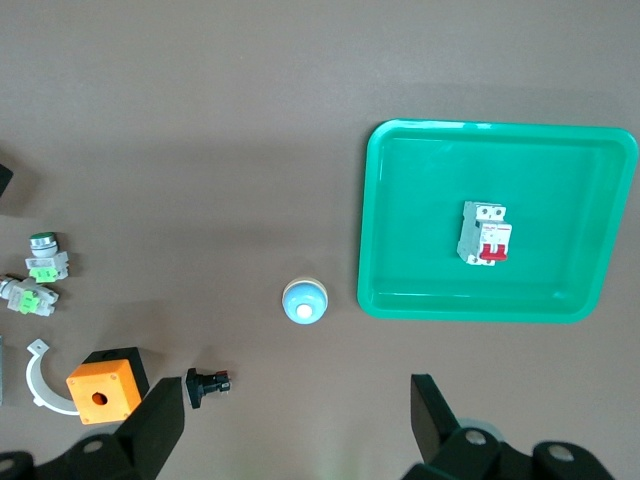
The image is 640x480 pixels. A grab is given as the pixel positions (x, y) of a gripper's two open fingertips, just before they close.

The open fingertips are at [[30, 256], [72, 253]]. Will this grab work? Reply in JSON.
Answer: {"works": true}

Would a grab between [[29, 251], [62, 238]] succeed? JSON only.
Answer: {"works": true}

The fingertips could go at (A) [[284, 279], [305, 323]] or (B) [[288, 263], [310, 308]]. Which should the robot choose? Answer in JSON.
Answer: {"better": "A", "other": "finger_hits_object"}

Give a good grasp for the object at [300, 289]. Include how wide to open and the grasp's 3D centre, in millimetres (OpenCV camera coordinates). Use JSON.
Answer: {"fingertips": [[276, 295], [334, 300]], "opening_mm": 81, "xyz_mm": [-24, 79, 542]}

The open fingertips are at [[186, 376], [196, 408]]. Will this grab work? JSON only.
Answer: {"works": false, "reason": "slips"}

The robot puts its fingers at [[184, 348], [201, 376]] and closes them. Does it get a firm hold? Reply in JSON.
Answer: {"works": false, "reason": "finger_hits_object"}

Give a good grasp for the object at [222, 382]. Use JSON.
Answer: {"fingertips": [[194, 364], [211, 399]]}

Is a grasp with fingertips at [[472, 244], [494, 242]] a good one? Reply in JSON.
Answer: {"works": false, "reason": "too_narrow"}

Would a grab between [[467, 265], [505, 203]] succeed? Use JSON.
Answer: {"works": true}

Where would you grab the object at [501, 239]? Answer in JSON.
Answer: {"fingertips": [[454, 238], [516, 233]]}

